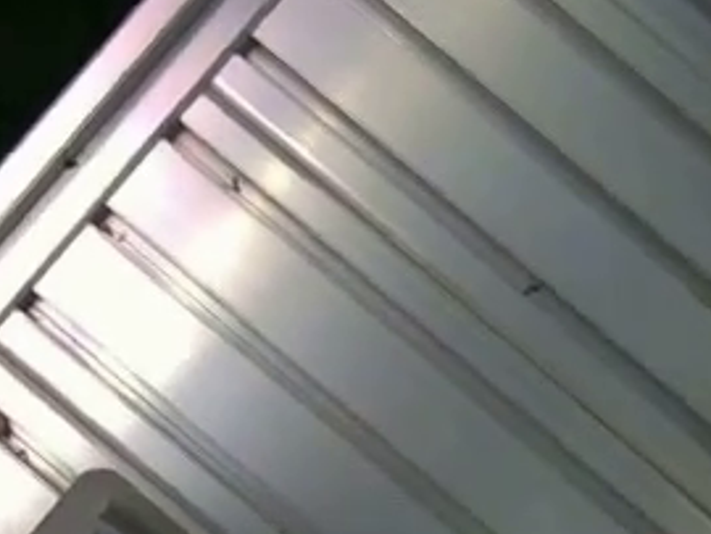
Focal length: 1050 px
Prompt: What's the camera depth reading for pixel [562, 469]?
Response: about 37.8cm

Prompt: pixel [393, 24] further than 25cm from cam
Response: yes

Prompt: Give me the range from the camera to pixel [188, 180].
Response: about 37.6cm

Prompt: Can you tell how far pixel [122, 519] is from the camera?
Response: about 33.1cm

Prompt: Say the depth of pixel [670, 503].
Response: about 37.9cm

